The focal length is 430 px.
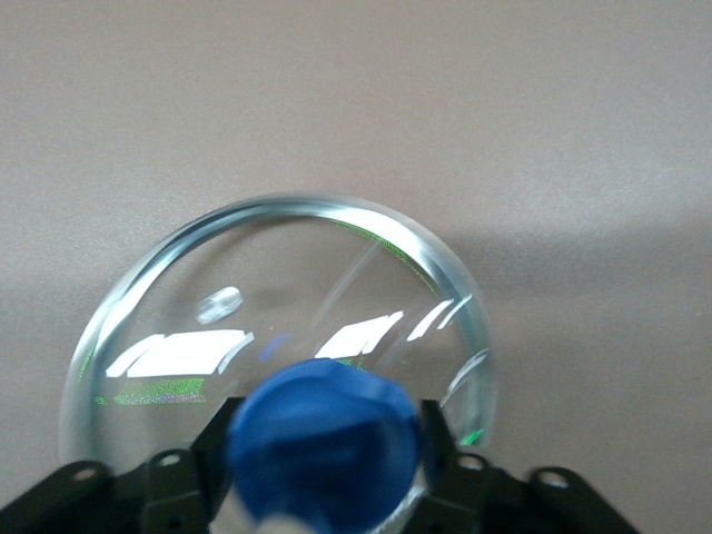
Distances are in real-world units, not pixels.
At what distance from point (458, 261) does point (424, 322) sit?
1.29 inches

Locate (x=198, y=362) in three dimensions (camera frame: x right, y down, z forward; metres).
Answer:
(-0.073, 0.041, 0.195)

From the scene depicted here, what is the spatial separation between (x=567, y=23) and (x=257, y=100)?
0.152m

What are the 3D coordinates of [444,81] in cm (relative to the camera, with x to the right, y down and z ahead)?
(4.0, -8.9, 20.1)

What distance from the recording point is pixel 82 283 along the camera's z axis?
19.3 cm

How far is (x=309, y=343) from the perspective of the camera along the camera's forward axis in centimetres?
19.8

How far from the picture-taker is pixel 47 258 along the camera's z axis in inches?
7.53

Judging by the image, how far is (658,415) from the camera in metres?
0.214

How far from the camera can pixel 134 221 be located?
19.3 centimetres

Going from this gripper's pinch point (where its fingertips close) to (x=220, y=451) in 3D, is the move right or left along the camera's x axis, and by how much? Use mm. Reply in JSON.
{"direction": "left", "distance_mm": 32}

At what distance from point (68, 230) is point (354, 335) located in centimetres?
13.7

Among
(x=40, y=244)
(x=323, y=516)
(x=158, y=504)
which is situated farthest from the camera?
(x=40, y=244)

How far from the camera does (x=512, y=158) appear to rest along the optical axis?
20.5cm

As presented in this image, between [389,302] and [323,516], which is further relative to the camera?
[389,302]

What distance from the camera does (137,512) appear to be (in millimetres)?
103

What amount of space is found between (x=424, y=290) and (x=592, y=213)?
3.60 inches

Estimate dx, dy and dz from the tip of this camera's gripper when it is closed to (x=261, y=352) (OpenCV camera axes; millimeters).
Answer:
(-34, -26, 32)

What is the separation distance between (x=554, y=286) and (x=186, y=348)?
0.576 feet

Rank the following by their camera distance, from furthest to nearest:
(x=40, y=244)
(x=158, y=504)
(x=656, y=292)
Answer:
(x=656, y=292) > (x=40, y=244) > (x=158, y=504)

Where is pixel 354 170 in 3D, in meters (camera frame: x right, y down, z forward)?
(-0.002, -0.047, 0.199)

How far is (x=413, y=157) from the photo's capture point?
7.92 inches

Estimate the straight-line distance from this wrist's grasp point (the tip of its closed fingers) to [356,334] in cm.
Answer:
4.9

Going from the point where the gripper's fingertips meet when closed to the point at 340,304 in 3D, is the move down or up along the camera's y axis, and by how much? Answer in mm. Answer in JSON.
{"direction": "up", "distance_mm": 47}

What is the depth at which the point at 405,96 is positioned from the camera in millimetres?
200

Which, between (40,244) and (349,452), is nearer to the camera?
(349,452)

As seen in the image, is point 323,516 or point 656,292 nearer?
point 323,516

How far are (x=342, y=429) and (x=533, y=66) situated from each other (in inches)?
7.32
